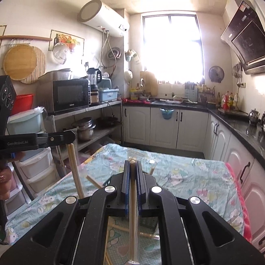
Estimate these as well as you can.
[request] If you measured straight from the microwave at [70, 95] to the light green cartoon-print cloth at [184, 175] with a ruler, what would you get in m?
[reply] 1.03 meters
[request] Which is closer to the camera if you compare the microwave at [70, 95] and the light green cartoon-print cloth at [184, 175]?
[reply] the light green cartoon-print cloth
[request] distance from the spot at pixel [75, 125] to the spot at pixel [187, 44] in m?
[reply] 2.29 meters
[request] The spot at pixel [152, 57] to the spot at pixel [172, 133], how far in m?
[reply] 1.49 meters
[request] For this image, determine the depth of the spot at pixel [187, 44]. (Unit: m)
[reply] 1.72 meters
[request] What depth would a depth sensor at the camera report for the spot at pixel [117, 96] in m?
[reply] 1.88 meters
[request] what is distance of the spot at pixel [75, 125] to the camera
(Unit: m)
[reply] 1.21 meters
